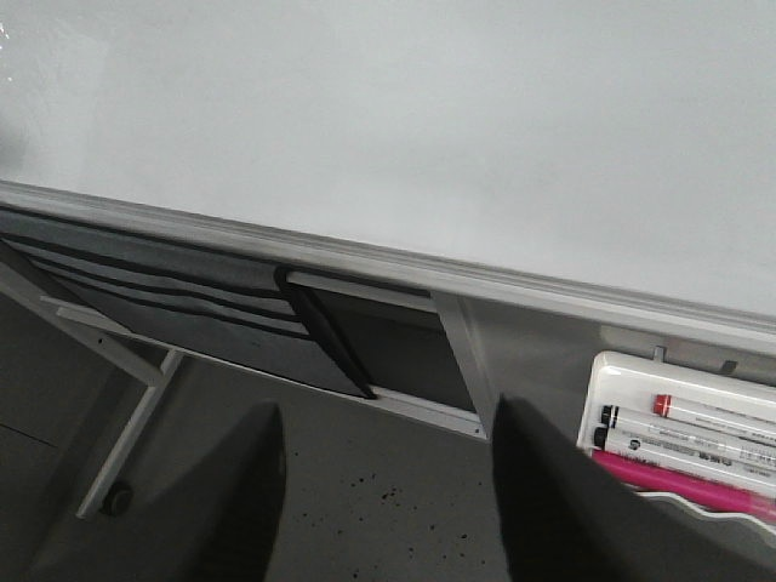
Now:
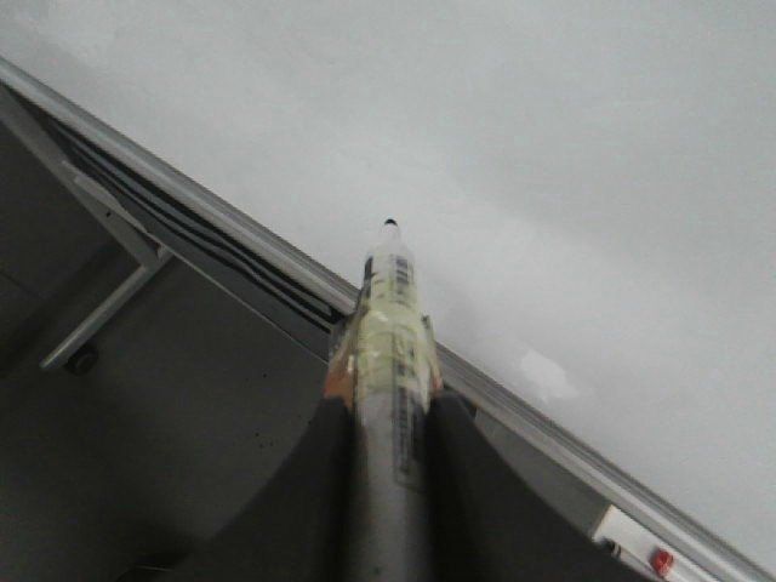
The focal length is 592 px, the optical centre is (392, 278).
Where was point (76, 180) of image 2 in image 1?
[59, 311]
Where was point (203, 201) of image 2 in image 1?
[120, 212]
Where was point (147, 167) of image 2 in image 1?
[67, 205]
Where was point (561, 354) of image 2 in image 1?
[442, 187]
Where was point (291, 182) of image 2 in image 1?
[179, 151]
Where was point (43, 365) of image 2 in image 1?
[79, 514]
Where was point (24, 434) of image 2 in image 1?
out of view
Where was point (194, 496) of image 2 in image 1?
out of view
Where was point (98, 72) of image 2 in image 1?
[5, 138]
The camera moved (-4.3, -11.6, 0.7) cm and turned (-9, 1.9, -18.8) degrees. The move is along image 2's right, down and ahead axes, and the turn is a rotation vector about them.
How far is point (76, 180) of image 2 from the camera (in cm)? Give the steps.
Same point in image 1: (59, 311)
Lens distortion: small
Corrected for the turn = (59, 311) rotated by (9, -1.9, 18.8) degrees = (49, 102)
Parallax in y = 102 − 180 = -78 px
Pixels from centre = 102 − 278 = -176 px
Depth = (focal length × move down − pixels from centre × move ahead) / parallax = (592 × (-11.6) − (-176) × 0.7) / (-78) = (-6867.2 − (-123.2)) / (-78) = -6744 / (-78) = 86.5 cm
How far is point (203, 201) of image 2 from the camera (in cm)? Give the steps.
Same point in image 1: (120, 212)
Lens distortion: small
Corrected for the turn = (120, 212) rotated by (9, -1.9, 18.8) degrees = (138, 21)
Parallax in y = 21 − 201 = -180 px
Pixels from centre = 21 − 278 = -257 px
Depth = (focal length × move down − pixels from centre × move ahead) / parallax = (592 × (-11.6) − (-257) × 0.7) / (-180) = (-6867.2 − (-179.9)) / (-180) = -6687.3 / (-180) = 37.2 cm
